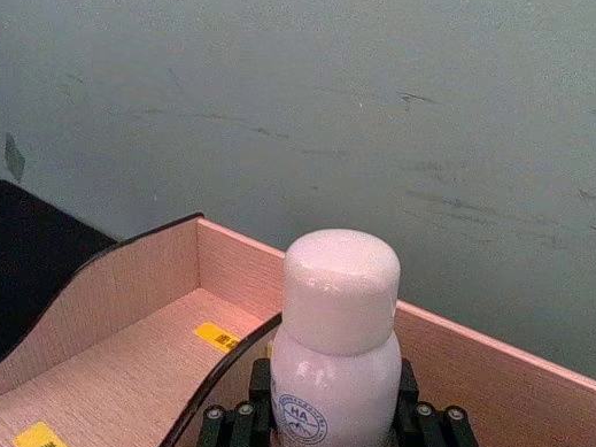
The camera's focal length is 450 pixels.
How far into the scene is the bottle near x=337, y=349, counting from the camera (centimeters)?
12.1 centimeters
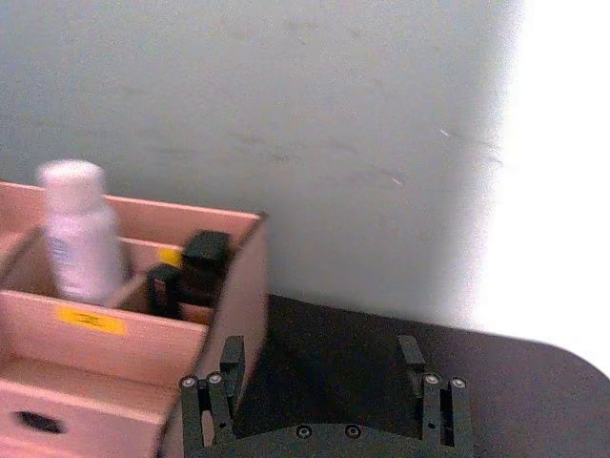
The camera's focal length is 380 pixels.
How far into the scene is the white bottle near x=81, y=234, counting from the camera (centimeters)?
24.7 centimeters
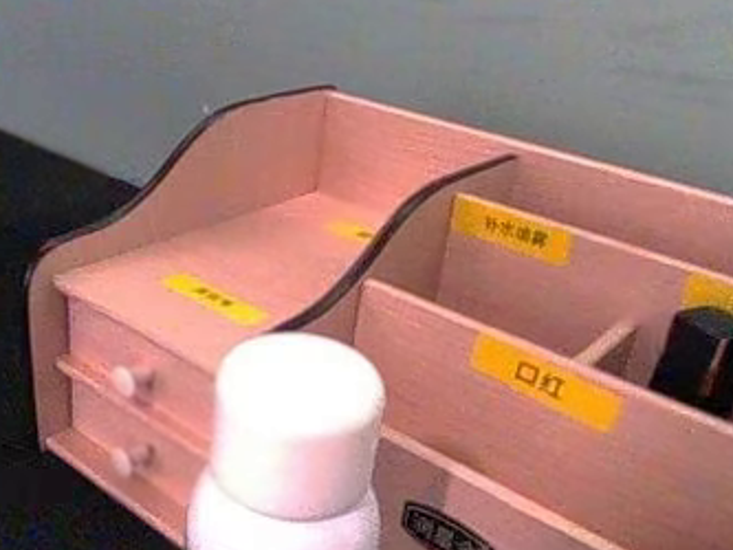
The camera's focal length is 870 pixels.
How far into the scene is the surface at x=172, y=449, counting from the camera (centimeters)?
33.3 centimeters
